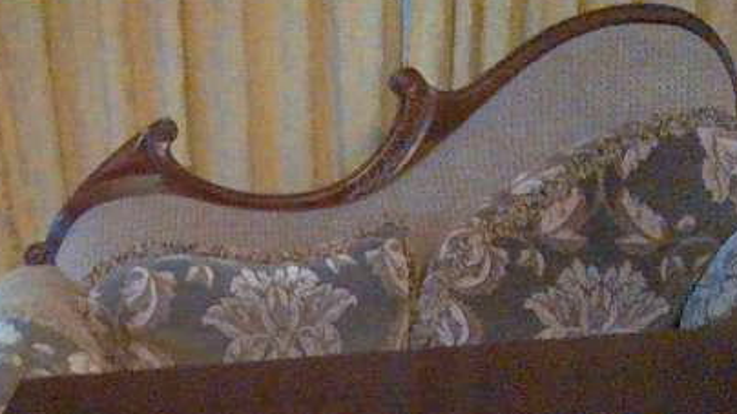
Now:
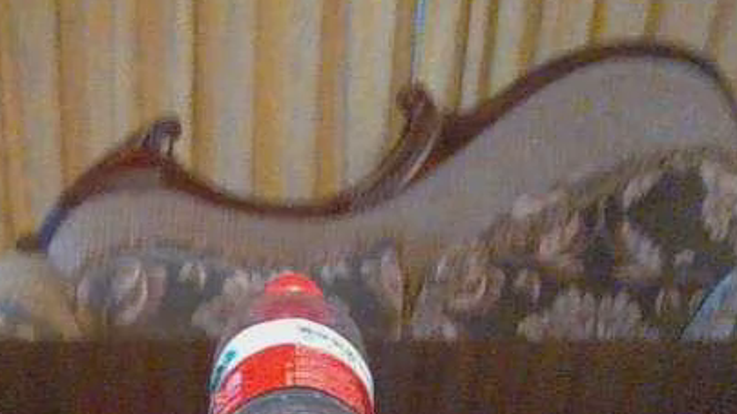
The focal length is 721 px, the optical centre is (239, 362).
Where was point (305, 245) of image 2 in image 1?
[308, 237]
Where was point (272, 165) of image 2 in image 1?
[269, 157]
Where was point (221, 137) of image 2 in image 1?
[217, 132]
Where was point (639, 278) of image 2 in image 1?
[642, 246]
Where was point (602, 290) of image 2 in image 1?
[607, 261]
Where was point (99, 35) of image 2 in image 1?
[88, 40]
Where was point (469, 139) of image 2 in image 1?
[464, 118]
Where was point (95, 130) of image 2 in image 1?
[92, 135]
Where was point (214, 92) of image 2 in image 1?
[206, 88]
